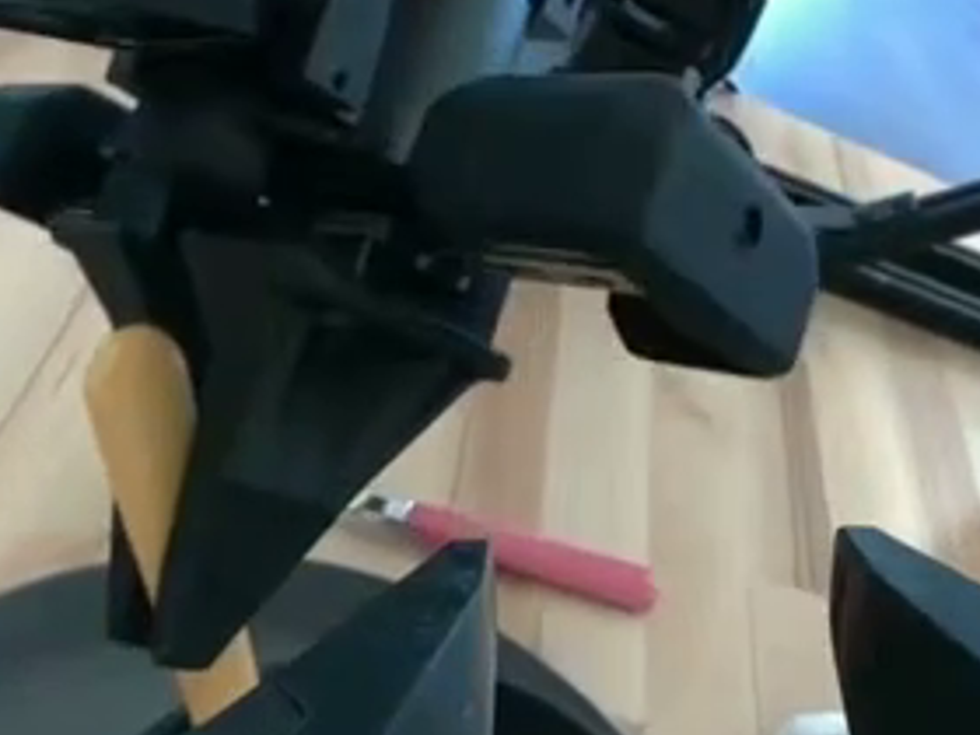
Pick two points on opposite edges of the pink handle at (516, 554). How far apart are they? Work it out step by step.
Real span ≈ 9.5 cm
Edges: (406, 522), (655, 594)
Apparent span = √((655 − 406)² + (594 − 522)²) = 259 px
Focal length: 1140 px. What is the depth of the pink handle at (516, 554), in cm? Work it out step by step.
Distance = focal length × real span / apparent span = 1140 × 9.5 / 259 = 41.8 cm
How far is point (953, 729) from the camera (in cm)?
7.9
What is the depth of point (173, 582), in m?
0.190
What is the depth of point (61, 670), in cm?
30.9
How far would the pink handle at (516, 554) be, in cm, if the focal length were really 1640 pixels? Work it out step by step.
Distance = focal length × real span / apparent span = 1640 × 9.5 / 259 = 60.2 cm
